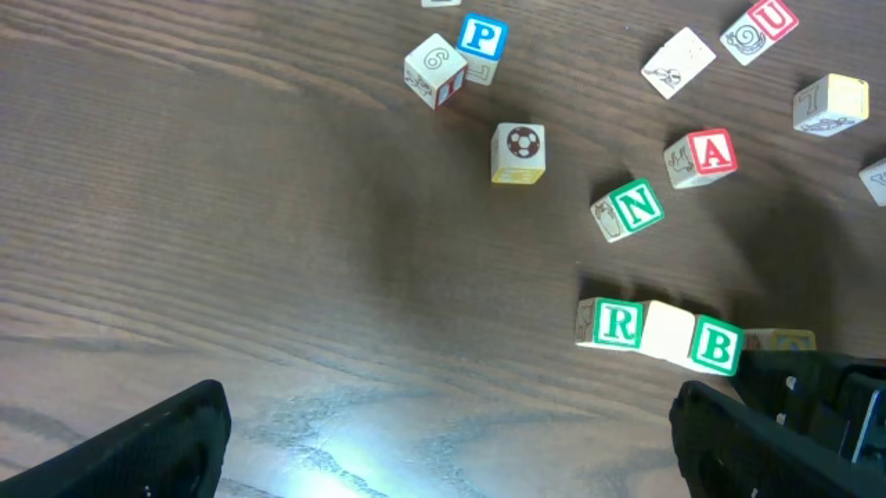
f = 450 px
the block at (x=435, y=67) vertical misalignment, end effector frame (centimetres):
up: 5.1
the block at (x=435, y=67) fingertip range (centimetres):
24.5
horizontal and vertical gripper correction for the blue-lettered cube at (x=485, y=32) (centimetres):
right: 2.6 / up: 7.1
